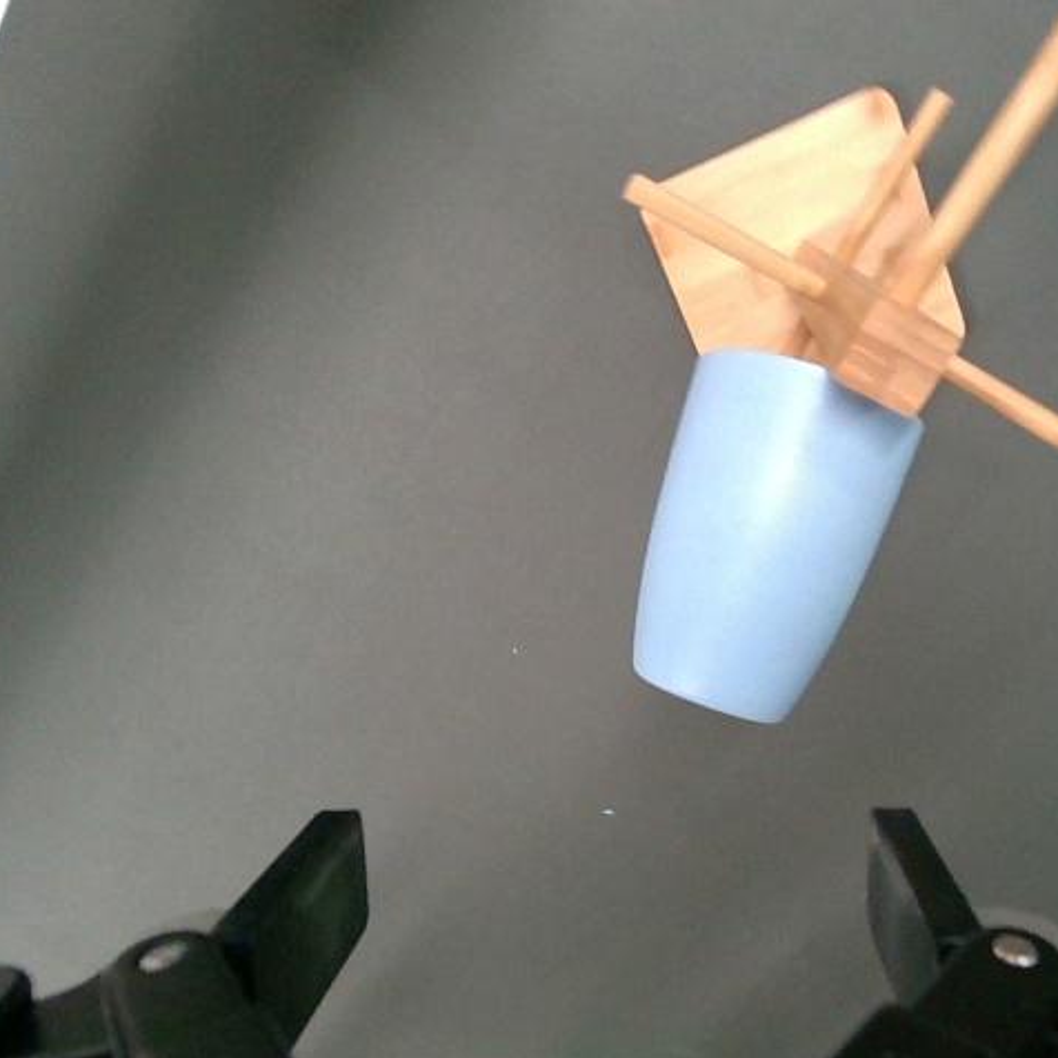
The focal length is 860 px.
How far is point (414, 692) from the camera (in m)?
0.682
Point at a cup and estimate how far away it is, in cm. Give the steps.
Location: (787, 467)
Endpoints: (706, 706), (819, 367)
Size in pixels = √((819 − 706)² + (706 − 367)²) = 357 px
Physical size ≈ 10.7 cm
Distance from the camera = focal length × physical size / size in pixels = 860 × 10.7 / 357 = 25.8 cm
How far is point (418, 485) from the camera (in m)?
0.619
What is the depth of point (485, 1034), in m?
0.812
